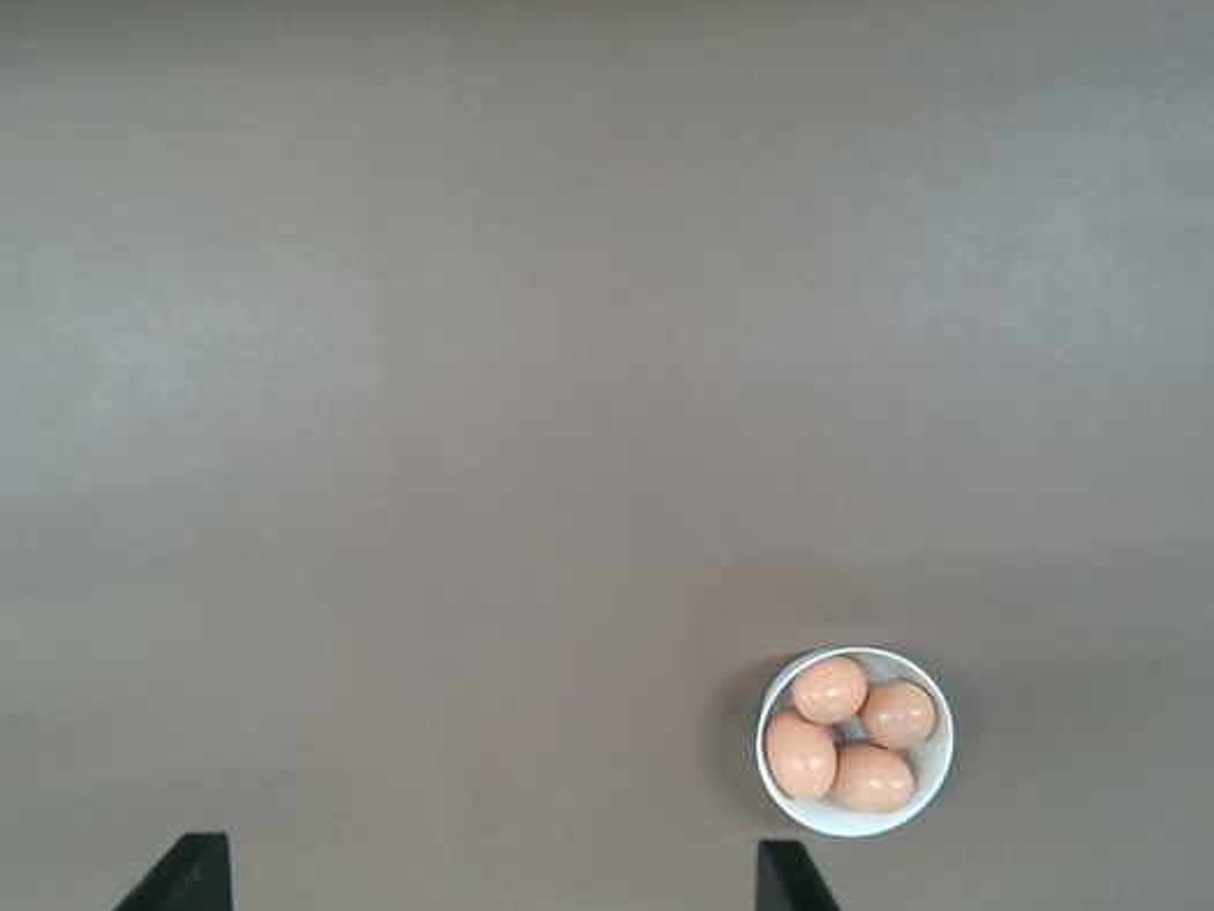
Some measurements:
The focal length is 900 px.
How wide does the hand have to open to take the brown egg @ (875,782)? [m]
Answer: Just about 0.044 meters.
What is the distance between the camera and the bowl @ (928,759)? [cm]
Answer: I'd say 54.3 centimeters.
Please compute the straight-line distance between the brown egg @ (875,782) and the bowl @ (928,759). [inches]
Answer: Straight line: 1.5 inches.
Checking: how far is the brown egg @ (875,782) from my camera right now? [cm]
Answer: Maybe 53.3 centimeters.
